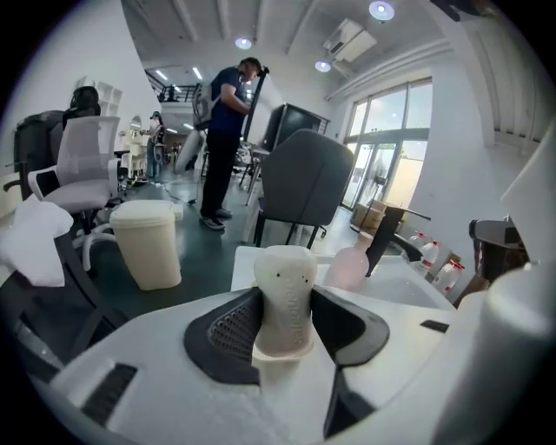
farther from lens, the dark chair at (305,187) or the soap at (285,296)	the dark chair
farther from lens, the spot at (378,294) or the spot at (383,196)	the spot at (383,196)
farther from lens, the spot at (279,158) or the pink bottle at (352,265)	the spot at (279,158)
farther from lens, the spot at (293,291) or the spot at (237,102)	the spot at (237,102)
farther from lens, the spot at (355,224) or the spot at (358,176)	the spot at (358,176)
the spot at (358,176) to the pink bottle at (352,265) straight line	4538 millimetres
